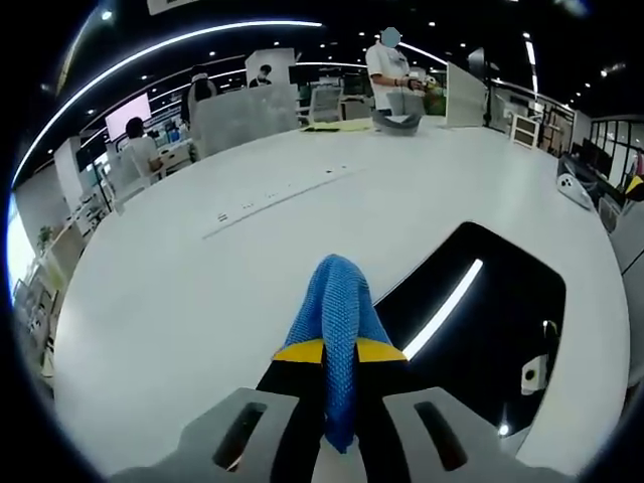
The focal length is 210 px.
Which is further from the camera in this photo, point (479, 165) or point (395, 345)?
point (479, 165)

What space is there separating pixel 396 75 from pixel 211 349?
1.730m

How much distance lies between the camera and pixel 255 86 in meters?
2.900

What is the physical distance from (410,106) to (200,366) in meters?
1.710

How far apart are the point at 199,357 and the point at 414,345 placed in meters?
0.159

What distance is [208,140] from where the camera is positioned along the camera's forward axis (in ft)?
2.309

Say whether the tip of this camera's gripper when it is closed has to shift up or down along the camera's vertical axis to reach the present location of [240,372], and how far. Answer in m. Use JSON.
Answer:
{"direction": "down", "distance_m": 0.038}

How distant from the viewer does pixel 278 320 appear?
0.497ft

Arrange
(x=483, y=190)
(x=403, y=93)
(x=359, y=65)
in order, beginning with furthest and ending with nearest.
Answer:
(x=359, y=65) > (x=403, y=93) > (x=483, y=190)

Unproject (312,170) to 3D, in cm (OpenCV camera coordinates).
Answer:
(-4.1, -14.3, 38.2)

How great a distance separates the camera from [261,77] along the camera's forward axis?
2.824 m

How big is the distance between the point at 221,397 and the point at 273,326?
70 millimetres

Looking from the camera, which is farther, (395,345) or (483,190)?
(483,190)

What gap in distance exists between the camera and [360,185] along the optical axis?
1.039 ft

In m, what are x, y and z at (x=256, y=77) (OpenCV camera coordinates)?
(-1.448, -3.118, 2.816)

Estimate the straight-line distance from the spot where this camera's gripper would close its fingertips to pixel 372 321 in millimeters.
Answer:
27

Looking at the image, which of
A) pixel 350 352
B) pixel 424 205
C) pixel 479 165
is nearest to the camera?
pixel 350 352

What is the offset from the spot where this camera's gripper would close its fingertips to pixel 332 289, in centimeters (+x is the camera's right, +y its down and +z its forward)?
(0.2, -2.5, 0.0)

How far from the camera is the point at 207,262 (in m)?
0.208

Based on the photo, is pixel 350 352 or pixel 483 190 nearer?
pixel 350 352

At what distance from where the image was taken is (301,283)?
179 mm

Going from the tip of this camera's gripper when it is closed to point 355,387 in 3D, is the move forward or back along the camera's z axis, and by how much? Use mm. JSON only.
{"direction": "back", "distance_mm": 50}

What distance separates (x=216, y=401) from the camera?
0.099 metres

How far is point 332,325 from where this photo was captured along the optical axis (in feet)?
0.338

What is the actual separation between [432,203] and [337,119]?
8.875 feet

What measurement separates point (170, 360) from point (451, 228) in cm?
31.4

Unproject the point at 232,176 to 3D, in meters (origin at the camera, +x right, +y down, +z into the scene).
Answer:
(-0.227, -0.156, 0.420)
